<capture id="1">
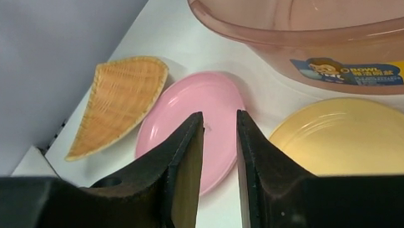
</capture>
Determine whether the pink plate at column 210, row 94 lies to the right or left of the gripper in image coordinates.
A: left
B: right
A
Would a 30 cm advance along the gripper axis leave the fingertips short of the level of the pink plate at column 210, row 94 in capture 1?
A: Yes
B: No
B
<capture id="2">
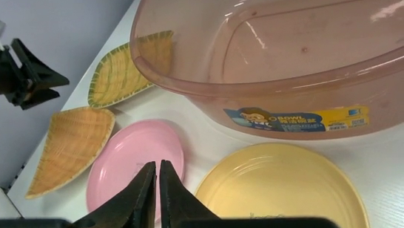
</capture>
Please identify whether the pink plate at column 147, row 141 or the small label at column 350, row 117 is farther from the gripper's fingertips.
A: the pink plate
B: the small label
A
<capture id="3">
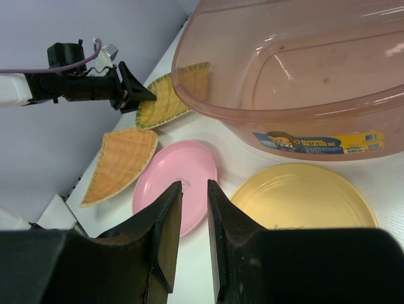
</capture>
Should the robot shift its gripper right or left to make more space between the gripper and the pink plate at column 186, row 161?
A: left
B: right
B
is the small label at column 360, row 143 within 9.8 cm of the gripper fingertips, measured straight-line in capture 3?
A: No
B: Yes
A
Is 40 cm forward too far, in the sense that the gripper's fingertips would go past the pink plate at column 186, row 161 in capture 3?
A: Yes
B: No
A
